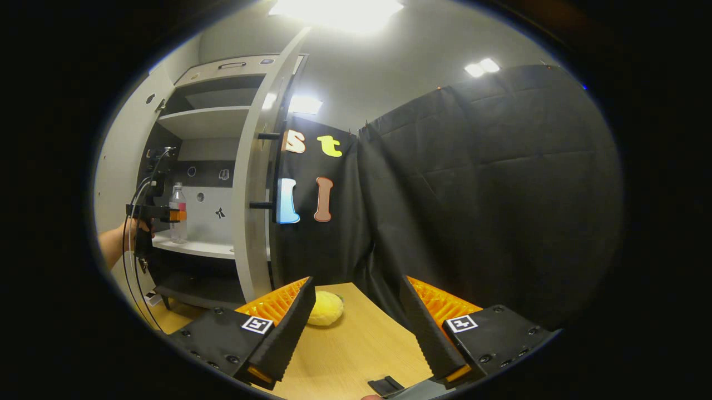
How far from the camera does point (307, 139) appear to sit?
3.521 ft

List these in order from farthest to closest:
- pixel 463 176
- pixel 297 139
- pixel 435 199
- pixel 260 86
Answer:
pixel 297 139, pixel 435 199, pixel 463 176, pixel 260 86

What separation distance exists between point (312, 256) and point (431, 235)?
26.53 inches

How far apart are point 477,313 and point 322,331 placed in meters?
0.60

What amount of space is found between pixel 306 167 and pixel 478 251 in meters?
1.05

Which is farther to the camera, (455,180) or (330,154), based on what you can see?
(330,154)

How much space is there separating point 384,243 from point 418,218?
27.1 centimetres

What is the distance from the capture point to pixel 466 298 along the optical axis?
2.030 feet

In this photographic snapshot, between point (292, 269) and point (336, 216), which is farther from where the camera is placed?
point (336, 216)

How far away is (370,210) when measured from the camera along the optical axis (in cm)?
114.7

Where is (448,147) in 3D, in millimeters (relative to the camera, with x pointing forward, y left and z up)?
(745, -453, 316)

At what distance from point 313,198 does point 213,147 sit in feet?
2.11

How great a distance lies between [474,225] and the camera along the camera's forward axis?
64.7cm

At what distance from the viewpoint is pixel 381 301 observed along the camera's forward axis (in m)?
0.95

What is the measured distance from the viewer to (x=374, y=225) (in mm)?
1109

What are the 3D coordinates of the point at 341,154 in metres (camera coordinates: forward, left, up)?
(1.242, 0.112, 0.409)

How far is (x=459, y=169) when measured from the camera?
0.71 metres

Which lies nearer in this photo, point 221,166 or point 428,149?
point 221,166

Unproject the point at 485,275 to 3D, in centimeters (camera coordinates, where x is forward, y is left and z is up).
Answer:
(57.1, -57.4, -36.0)

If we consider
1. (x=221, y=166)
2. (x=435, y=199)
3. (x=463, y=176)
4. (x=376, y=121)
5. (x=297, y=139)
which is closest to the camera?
(x=221, y=166)

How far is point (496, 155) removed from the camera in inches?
21.39

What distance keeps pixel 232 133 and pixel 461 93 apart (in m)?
1.10

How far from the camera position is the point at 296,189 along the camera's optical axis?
935 millimetres
